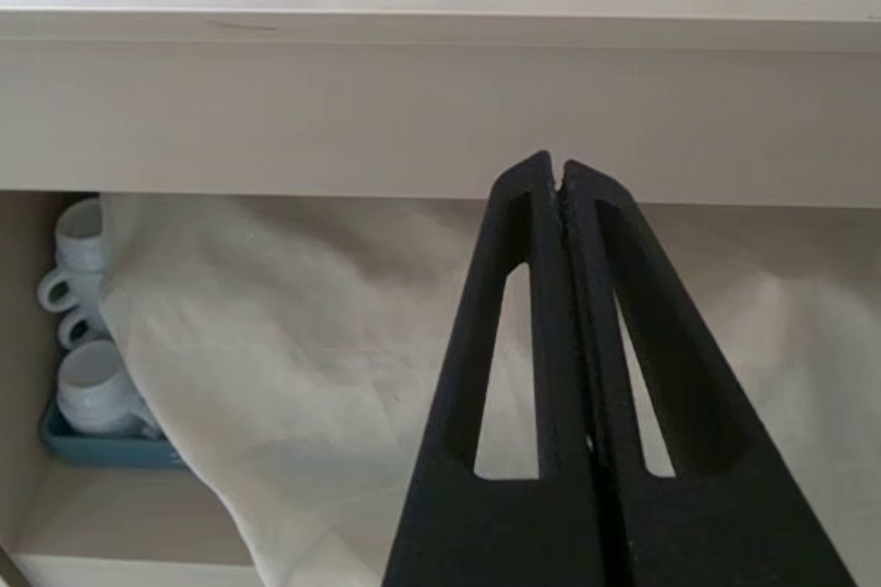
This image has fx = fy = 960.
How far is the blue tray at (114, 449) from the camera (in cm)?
78.2
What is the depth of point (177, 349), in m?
0.713
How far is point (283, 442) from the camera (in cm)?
72.4
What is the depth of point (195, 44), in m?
0.396
